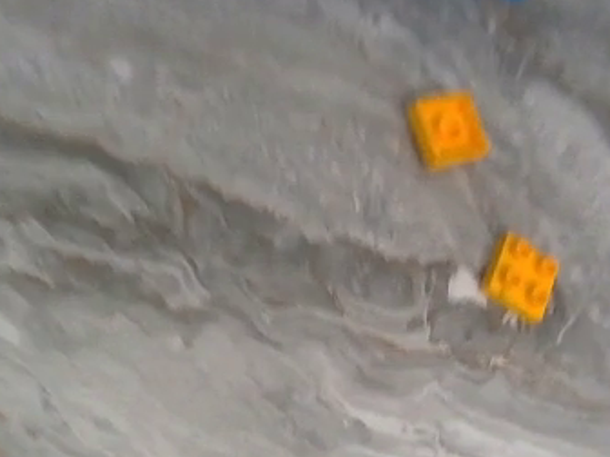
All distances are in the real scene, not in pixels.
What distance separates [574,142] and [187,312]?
23.3 centimetres

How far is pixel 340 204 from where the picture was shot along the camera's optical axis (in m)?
0.319

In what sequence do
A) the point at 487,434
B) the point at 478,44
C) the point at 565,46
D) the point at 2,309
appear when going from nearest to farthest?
the point at 2,309, the point at 487,434, the point at 478,44, the point at 565,46

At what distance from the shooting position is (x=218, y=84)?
314 mm

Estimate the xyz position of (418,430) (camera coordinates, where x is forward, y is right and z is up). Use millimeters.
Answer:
(299, 49, -87)

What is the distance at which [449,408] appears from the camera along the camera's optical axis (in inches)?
12.12

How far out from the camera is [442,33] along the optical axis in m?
0.373

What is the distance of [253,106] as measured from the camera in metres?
0.317

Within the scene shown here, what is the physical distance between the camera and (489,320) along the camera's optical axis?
0.330m

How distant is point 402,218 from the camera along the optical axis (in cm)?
32.9

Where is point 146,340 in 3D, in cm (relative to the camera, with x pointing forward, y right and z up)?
(26.7, -6.0, -4.2)

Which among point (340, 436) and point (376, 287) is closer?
point (340, 436)

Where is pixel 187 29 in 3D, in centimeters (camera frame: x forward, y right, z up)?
(31.6, -5.1, 8.5)

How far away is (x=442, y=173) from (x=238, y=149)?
10.1cm

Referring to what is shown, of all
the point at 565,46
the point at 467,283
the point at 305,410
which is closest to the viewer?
the point at 305,410

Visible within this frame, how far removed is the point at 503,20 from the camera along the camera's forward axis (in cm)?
39.3

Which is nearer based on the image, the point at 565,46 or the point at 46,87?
the point at 46,87

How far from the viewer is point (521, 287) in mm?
332

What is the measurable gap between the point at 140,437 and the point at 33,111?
13.2 cm

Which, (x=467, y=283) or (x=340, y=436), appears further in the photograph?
(x=467, y=283)

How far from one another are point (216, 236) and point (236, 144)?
1.69 inches

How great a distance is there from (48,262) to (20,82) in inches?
2.85

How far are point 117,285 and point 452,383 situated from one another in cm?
15.1
